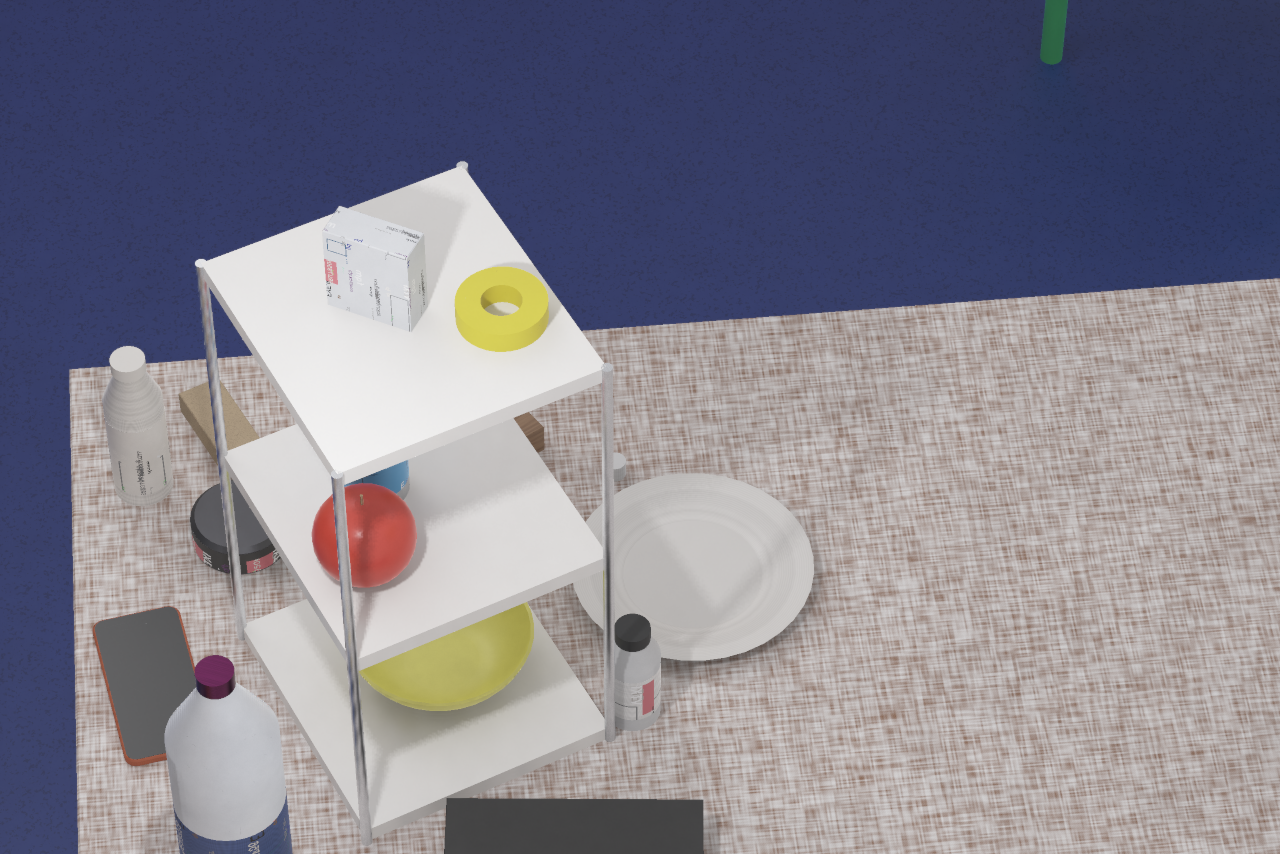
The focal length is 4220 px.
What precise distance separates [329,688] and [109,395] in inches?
12.55

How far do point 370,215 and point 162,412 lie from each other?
42.6cm

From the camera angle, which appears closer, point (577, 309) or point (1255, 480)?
point (1255, 480)

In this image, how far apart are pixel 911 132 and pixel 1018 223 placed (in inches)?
7.92

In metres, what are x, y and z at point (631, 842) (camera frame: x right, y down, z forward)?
(-0.007, 0.334, 3.395)

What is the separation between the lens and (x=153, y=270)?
16.763 ft

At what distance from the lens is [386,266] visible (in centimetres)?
314.4

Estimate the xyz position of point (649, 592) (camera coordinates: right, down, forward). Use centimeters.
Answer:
(0.8, 14.2, 360.7)

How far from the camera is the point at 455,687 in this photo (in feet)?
11.550

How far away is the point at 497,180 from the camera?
5.211 meters

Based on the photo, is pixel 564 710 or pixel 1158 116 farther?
pixel 1158 116

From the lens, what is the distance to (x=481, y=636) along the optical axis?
355.6 cm

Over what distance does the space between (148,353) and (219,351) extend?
0.084m

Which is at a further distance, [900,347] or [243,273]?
[900,347]

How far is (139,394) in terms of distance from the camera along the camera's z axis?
11.757ft

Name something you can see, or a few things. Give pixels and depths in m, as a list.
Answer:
- box [375,268]: 3.152 m
- plate [703,564]: 3.628 m

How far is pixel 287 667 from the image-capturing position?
353.9 centimetres

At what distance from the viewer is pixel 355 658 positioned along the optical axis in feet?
10.675
